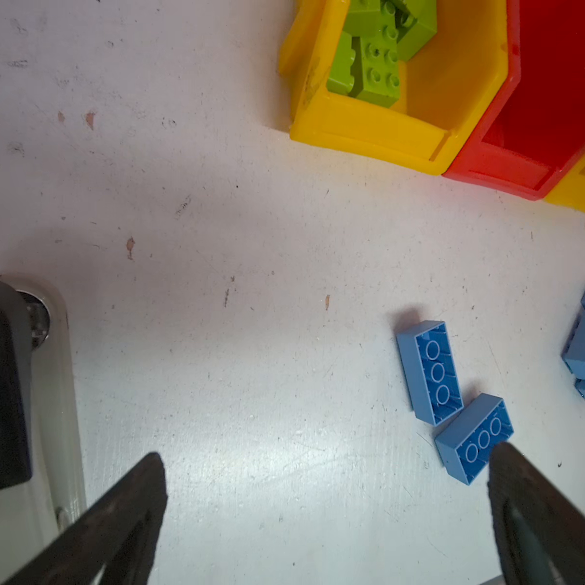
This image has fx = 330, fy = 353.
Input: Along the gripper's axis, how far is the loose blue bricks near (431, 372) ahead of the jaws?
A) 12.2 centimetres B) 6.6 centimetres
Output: A) 12.2 centimetres
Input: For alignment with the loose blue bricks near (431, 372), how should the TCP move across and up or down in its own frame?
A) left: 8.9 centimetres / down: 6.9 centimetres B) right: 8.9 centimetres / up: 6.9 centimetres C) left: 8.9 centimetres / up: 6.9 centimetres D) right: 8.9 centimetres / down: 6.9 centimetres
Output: D) right: 8.9 centimetres / down: 6.9 centimetres
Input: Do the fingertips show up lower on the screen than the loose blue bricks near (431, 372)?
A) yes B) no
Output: A) yes
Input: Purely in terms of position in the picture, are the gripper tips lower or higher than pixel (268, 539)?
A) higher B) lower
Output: A) higher
